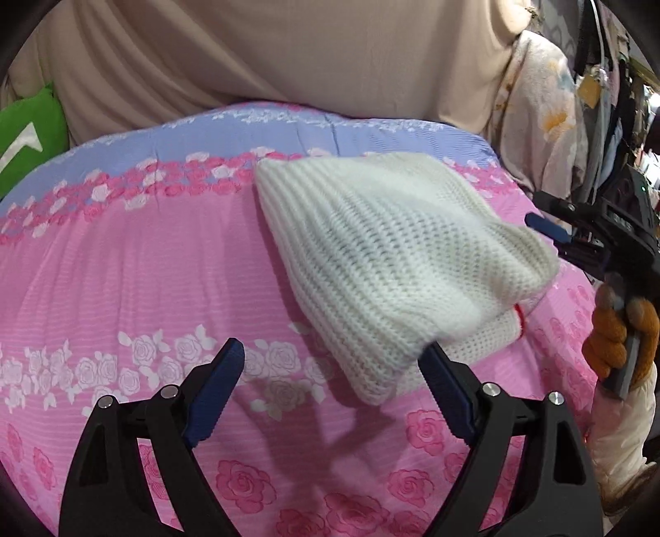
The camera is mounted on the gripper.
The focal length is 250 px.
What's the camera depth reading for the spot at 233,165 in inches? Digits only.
12.7
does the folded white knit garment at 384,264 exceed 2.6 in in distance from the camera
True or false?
True
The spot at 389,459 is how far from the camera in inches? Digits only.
5.1
